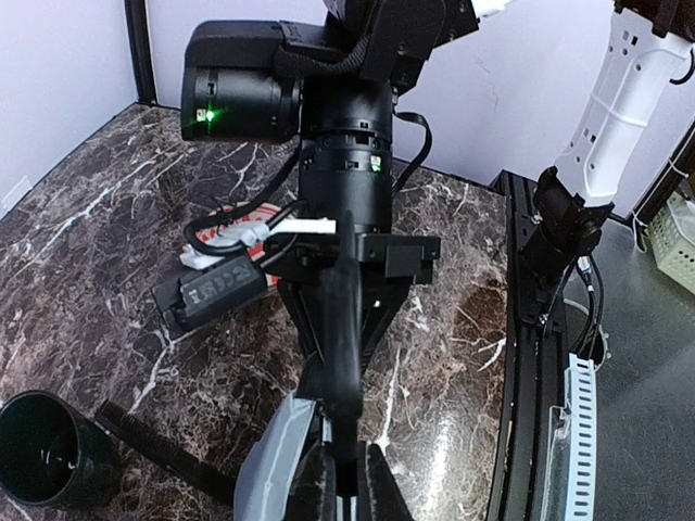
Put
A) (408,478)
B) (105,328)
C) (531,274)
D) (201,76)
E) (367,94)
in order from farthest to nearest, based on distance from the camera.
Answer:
1. (531,274)
2. (105,328)
3. (408,478)
4. (367,94)
5. (201,76)

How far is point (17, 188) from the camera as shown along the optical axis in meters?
0.439

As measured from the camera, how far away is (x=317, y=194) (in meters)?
0.200

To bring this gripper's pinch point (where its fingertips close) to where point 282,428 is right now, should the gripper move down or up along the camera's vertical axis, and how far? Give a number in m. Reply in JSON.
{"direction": "down", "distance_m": 0.049}

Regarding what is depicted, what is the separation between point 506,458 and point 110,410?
0.377m

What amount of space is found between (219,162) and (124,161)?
160mm

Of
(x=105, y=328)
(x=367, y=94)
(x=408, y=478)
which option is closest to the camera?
(x=367, y=94)

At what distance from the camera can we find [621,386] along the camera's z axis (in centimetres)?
34.7

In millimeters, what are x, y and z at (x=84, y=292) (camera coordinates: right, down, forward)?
(-287, 34, 352)

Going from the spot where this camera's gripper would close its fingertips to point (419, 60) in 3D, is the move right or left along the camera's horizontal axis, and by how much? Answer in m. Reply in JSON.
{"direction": "right", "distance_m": 0.038}

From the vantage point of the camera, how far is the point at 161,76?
65.3 centimetres

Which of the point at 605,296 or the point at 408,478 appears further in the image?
the point at 605,296

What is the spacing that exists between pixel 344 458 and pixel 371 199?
0.144m

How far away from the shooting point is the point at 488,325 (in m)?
0.391

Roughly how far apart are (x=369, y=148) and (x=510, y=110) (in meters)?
0.444

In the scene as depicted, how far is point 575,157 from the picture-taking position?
308mm

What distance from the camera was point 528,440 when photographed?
0.308 metres

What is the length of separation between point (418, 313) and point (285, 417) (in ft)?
0.706

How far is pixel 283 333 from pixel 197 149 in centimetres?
34.3

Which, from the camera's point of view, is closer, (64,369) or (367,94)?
(367,94)

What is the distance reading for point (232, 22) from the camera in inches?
6.58

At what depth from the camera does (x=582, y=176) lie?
0.303 meters

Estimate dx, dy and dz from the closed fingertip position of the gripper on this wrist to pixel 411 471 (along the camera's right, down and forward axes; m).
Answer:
(0.061, 0.128, 0.193)

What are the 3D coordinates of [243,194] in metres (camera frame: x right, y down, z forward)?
(-0.125, -0.089, 0.476)

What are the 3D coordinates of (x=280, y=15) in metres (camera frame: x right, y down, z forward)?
(-0.094, -0.400, 0.510)

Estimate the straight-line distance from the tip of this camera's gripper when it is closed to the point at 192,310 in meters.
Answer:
0.098

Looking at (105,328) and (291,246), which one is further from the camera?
(105,328)
